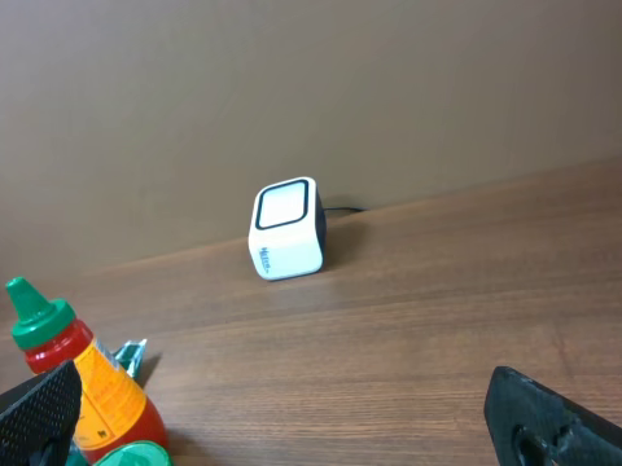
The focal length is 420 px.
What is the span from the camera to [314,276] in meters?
0.52

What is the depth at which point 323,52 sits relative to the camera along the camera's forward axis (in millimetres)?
544

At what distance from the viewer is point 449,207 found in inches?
22.40

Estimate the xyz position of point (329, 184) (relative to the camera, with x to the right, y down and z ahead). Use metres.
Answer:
(0.027, -0.073, 0.632)

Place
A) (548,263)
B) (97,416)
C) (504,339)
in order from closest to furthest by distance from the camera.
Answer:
(97,416) → (504,339) → (548,263)

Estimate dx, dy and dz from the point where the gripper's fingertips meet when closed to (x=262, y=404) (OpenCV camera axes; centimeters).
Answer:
(-3.5, 11.3, 26.3)

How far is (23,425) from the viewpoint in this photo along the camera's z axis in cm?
7.1

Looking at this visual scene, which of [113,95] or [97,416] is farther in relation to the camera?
[113,95]

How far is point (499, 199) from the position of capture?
0.55m

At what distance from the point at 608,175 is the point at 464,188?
161mm

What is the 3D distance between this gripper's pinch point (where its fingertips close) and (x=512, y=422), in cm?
4.8

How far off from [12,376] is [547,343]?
622 mm

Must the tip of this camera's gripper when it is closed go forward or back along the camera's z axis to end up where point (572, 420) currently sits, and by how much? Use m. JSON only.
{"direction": "back", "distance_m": 0.023}

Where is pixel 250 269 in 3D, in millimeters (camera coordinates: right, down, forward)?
(-86, 52, 589)

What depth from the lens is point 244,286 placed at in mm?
553

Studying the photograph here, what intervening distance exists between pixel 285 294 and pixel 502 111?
355mm

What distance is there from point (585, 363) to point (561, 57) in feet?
1.21

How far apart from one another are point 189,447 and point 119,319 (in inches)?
11.93

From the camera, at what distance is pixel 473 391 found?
0.31 metres

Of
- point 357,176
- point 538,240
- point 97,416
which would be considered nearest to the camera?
point 97,416

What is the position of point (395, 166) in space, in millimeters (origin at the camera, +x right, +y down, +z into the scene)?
(119, -94, 602)

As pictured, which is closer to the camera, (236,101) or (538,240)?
(538,240)

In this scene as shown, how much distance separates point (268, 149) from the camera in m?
0.62

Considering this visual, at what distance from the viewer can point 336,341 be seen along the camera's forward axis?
403mm

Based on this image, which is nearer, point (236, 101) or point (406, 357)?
point (406, 357)

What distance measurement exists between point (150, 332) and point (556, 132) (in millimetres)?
570

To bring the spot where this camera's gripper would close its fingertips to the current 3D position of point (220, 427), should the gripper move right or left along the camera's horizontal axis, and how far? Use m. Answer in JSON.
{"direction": "left", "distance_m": 0.069}
